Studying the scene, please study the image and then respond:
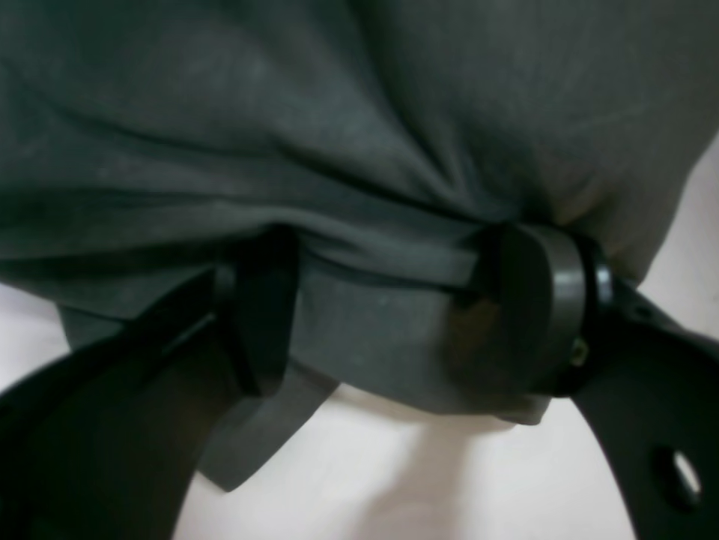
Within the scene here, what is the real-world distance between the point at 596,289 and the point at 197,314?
7.5 centimetres

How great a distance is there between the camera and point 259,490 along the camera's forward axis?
0.148 metres

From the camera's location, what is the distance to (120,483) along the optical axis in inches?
2.64

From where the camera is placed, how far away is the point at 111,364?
2.57 inches

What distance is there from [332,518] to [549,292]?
0.120 meters

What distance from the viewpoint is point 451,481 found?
134 millimetres

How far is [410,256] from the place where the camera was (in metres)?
0.098

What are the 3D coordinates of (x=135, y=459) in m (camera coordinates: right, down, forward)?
(-0.036, 0.030, 0.069)

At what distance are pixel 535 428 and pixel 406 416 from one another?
0.138 feet

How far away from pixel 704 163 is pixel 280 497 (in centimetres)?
17.2

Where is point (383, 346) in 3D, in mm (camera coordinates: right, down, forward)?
(7, 20, 106)

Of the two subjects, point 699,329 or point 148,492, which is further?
point 699,329

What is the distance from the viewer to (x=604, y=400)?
7.5 cm

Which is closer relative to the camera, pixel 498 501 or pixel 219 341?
pixel 219 341

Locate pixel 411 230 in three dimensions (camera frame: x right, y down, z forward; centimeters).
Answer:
(1.3, -1.0, 9.8)

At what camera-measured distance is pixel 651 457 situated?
0.212 ft

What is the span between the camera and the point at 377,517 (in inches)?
5.61

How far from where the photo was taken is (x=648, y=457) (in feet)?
0.213

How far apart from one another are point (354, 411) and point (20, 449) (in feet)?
0.308

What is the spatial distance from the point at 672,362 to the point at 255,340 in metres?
0.078
